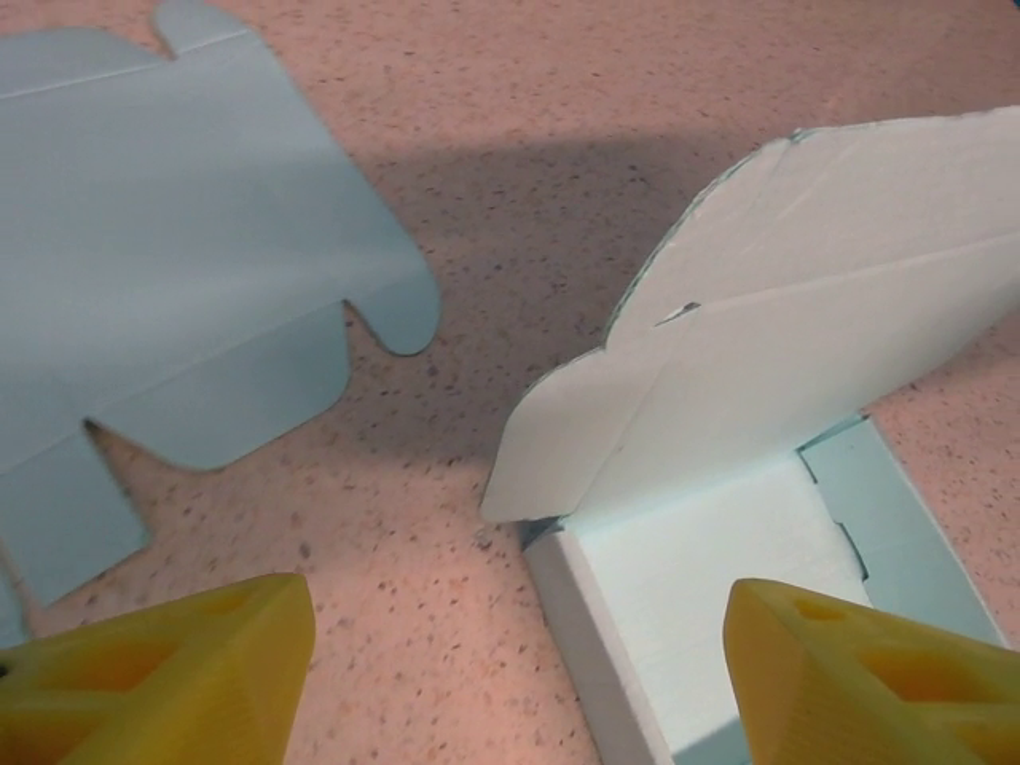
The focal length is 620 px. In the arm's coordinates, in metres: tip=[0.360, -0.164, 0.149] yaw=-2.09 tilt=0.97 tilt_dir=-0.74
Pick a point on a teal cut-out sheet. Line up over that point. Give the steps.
Teal cut-out sheet: at (193, 230)
Spot straight below the gripper: (400, 654)
Gap right in the picture ≈ -0.098 m
Gap up in the picture ≈ 0.155 m
Picture right, in the arm's axes = (cos(yaw), sin(yaw)) = (cos(-2.09), sin(-2.09)) = (-0.496, -0.868)
Picture up, in the arm's axes = (-sin(yaw), cos(yaw)) = (0.868, -0.496)
Move = gap right × picture right + gap up × picture up = -0.098 × (-0.496, -0.868) + 0.155 × (0.868, -0.496) = (0.183, 0.008) m
New position = tip + move = (0.360, -0.164) + (0.183, 0.008) = (0.543, -0.156) m
Distance to move = √(0.183² + 0.008²) = 0.183 m
Lined up before moving (within 0.02 m)? 0.183 ≥ 0.02, so no
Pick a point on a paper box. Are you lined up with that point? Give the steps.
Paper box: at (698, 455)
Spot straight below the gripper: (400, 654)
Gap right in the picture ≈ 0.091 m
Gap up in the picture ≈ 0.064 m
Picture right, in the arm's axes = (cos(yaw), sin(yaw)) = (cos(-2.09), sin(-2.09)) = (-0.496, -0.868)
Picture up, in the arm's axes = (-sin(yaw), cos(yaw)) = (0.868, -0.496)
Move = gap right × picture right + gap up × picture up = 0.091 × (-0.496, -0.868) + 0.064 × (0.868, -0.496) = (0.010, -0.111) m
New position = tip + move = (0.360, -0.164) + (0.010, -0.111) = (0.370, -0.275) m
Distance to move = √(0.010² + (-0.111)²) = 0.111 m
Lined up (within 0.02 m)? 0.111 ≥ 0.02, so no
